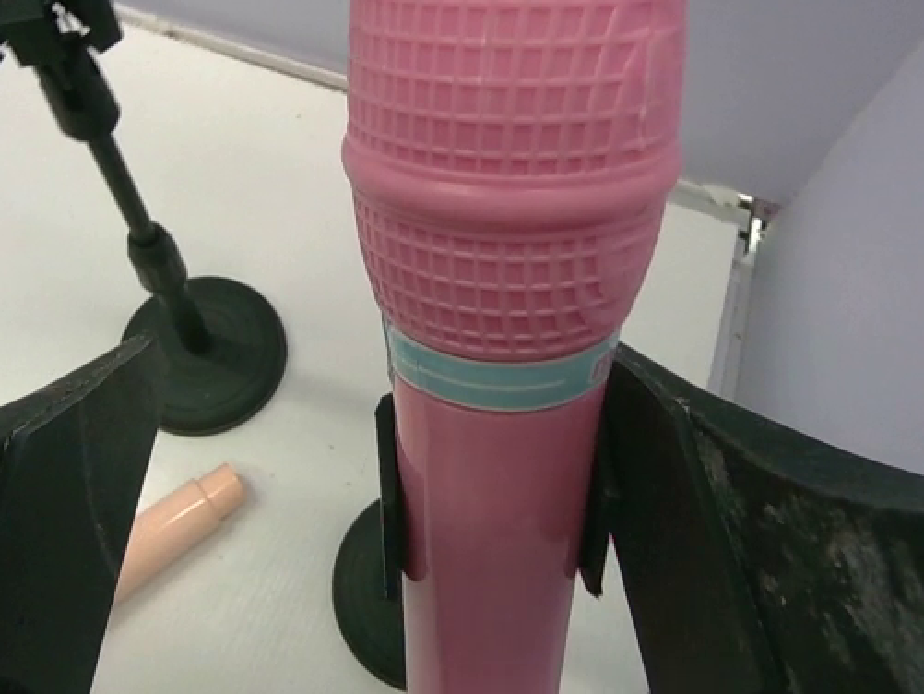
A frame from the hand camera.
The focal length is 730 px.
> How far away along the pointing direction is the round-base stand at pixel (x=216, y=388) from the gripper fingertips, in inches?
5.9 inches.
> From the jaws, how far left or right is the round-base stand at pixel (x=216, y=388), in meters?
0.109 meters to the left or so.
